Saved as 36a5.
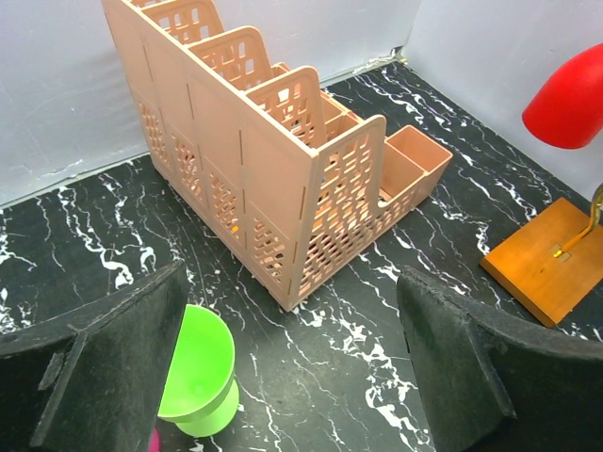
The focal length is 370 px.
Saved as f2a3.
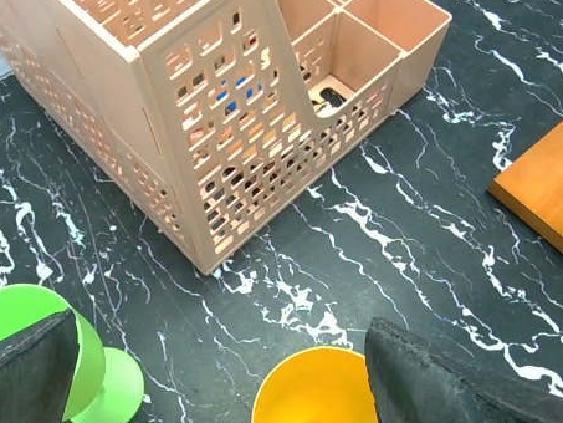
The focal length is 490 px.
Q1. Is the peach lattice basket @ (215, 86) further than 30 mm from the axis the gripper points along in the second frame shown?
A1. no

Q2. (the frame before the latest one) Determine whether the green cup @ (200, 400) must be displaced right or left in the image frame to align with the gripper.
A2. right

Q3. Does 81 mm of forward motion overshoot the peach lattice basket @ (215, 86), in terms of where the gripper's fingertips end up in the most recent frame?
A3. no

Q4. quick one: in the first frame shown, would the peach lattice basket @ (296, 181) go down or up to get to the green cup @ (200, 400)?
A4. down

